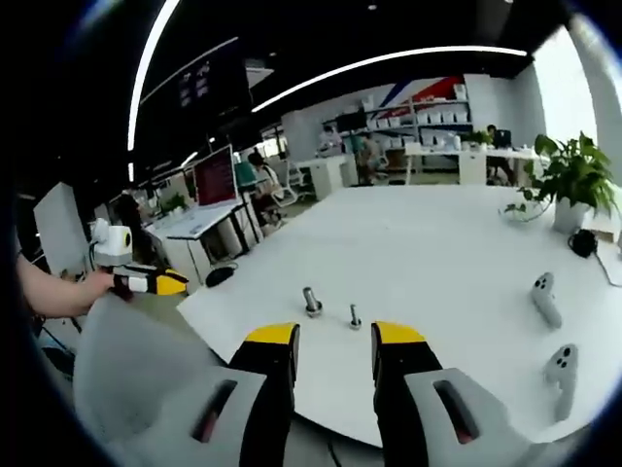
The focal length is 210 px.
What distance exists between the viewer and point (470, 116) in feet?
10.701

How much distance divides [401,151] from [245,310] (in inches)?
204.33

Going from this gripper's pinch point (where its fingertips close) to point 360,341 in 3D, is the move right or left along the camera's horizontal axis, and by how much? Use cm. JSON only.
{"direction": "right", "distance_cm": 4.5}

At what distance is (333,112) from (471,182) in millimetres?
4312

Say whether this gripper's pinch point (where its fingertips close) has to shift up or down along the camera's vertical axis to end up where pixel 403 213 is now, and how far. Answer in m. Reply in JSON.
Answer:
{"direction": "up", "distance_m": 0.134}

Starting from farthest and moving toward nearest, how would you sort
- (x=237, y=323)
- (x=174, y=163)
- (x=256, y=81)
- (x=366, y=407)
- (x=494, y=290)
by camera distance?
(x=174, y=163) > (x=256, y=81) > (x=237, y=323) > (x=494, y=290) > (x=366, y=407)

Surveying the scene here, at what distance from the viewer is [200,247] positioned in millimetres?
1948

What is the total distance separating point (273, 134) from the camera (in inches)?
216.57

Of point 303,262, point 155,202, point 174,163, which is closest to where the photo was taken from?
point 303,262

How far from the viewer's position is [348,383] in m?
0.251

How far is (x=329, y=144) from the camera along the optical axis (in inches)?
192.57

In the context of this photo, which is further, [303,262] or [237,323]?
[303,262]

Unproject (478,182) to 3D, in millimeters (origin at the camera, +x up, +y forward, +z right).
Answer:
(694, 2191, 2051)

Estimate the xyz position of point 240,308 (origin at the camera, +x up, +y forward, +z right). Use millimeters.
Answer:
(-192, 466, -222)

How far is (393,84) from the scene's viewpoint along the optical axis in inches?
165.54

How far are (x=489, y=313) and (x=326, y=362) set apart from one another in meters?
0.314

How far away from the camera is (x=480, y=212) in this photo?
63.0cm

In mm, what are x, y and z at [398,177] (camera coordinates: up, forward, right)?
(1274, 4388, 1621)

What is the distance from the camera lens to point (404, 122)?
4.340 metres

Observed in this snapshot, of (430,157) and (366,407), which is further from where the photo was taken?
(430,157)

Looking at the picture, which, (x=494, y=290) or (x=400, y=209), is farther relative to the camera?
(x=400, y=209)

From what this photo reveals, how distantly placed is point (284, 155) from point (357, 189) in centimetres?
494.0

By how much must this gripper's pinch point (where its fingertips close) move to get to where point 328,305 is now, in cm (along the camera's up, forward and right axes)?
(-10.0, 29.6, -0.9)

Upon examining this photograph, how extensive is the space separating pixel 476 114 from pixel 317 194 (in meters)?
4.101

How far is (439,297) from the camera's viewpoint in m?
0.361

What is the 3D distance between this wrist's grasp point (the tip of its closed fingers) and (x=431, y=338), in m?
0.259

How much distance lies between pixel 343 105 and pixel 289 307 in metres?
5.855
